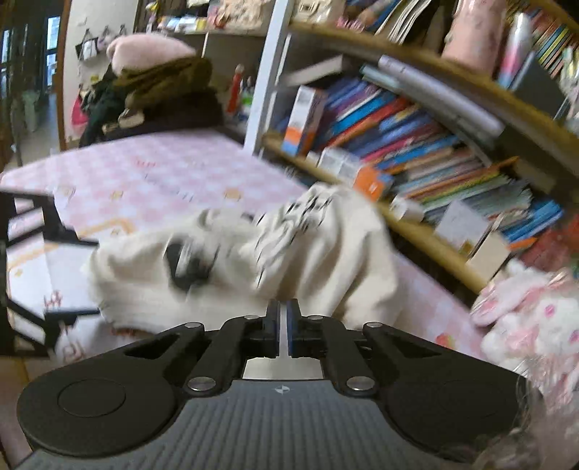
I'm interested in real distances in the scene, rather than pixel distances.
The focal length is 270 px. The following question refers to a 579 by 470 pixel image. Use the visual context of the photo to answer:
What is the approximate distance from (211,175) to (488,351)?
538 millimetres

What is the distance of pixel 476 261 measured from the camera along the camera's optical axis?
1.201 feet

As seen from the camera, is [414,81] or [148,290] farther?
[414,81]

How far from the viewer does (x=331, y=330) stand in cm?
8.6

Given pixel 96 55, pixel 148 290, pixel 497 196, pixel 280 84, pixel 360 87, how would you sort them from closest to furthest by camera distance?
pixel 148 290 → pixel 497 196 → pixel 360 87 → pixel 280 84 → pixel 96 55

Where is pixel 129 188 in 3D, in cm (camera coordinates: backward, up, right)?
(-38.9, 8.6, -24.9)

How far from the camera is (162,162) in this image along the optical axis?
488 millimetres

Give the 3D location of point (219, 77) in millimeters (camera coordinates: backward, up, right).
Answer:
(-692, 488, -182)

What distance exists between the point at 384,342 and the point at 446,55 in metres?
0.419

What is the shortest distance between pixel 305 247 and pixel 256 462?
214 millimetres

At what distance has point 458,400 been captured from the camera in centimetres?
4.2

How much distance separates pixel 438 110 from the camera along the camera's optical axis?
0.337 metres

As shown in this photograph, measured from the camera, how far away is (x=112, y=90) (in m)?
0.587

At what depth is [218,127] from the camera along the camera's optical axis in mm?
730

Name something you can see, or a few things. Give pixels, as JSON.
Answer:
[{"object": "pink plush toy", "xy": [532, 311]}, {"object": "sweatshirt", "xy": [224, 268]}]

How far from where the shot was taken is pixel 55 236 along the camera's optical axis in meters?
0.164

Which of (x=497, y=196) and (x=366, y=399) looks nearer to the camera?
(x=366, y=399)

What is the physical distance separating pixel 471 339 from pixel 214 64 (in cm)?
102.9
